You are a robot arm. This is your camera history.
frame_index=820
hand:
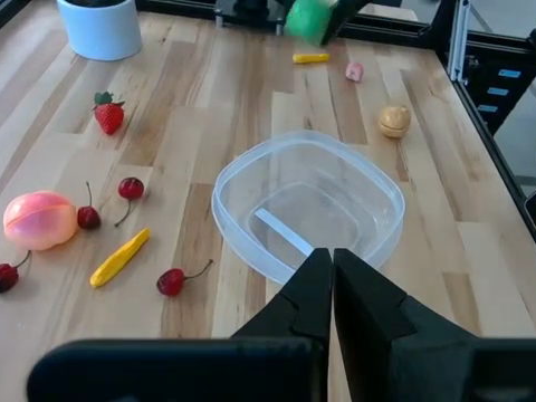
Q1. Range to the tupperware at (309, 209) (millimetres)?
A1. 405 millimetres

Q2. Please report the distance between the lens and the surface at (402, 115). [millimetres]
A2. 481 millimetres

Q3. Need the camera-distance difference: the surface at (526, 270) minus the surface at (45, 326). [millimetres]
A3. 61 millimetres

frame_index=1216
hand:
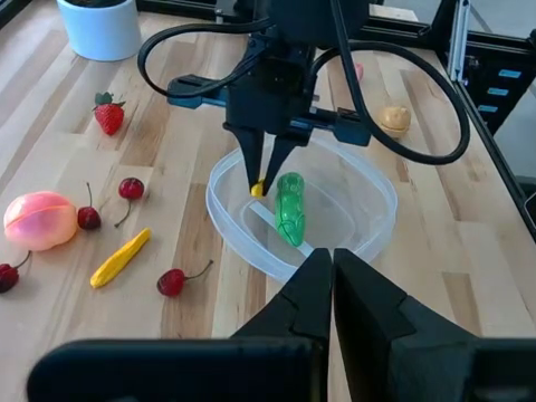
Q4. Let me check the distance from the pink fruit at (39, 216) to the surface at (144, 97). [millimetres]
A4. 239 millimetres

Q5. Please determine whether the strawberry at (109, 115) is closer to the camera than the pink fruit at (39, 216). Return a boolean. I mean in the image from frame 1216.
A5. false

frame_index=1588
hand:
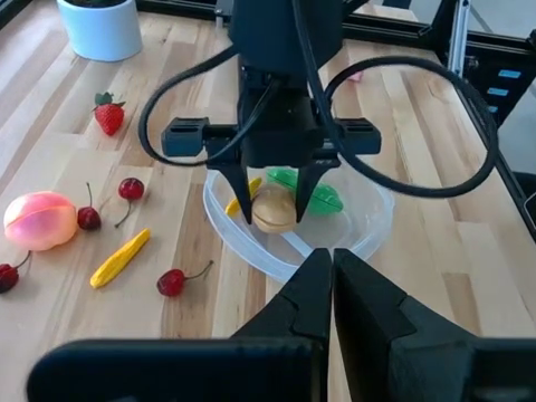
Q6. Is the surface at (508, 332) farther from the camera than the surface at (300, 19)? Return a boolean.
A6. true

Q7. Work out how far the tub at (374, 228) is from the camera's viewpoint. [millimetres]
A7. 392 millimetres

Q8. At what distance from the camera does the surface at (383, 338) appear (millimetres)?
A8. 59 millimetres

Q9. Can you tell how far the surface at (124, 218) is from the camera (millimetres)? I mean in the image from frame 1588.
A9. 381 millimetres

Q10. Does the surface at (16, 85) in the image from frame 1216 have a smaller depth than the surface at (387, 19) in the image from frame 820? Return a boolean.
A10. true

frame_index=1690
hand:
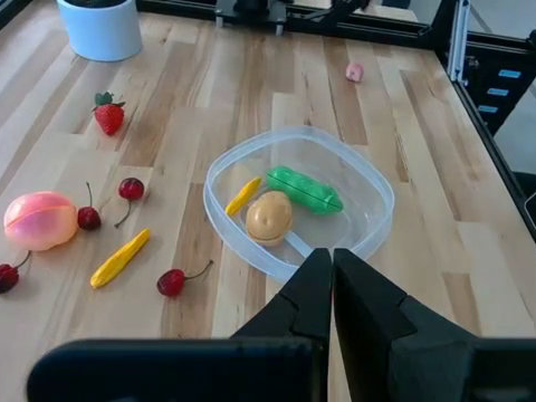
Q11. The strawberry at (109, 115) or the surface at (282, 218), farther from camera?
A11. the strawberry at (109, 115)

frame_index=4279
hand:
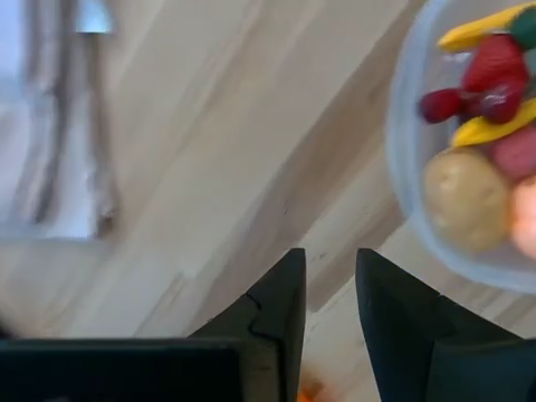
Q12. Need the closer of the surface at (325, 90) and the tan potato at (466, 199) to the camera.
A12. the tan potato at (466, 199)

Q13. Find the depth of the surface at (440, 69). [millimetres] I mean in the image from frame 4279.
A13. 210 millimetres

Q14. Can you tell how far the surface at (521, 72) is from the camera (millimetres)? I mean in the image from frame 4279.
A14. 169 millimetres

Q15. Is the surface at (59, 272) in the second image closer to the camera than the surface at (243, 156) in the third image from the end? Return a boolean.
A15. false

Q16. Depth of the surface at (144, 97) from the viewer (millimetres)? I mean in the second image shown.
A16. 509 millimetres

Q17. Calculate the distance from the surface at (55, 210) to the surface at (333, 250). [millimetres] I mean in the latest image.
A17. 232 millimetres

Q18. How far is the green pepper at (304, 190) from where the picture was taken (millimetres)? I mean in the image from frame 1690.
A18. 386 millimetres

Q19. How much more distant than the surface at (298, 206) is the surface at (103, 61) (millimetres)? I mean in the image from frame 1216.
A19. 187 millimetres

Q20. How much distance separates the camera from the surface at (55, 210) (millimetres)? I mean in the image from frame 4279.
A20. 316 millimetres

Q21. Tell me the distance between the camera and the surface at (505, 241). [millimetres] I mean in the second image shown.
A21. 394 millimetres

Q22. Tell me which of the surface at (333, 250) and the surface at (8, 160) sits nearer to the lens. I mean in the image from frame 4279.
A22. the surface at (333, 250)

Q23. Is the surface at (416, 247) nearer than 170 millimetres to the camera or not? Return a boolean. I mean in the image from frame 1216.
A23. false

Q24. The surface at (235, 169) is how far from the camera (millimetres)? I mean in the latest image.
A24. 266 millimetres

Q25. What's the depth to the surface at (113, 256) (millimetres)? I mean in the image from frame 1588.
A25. 341 millimetres

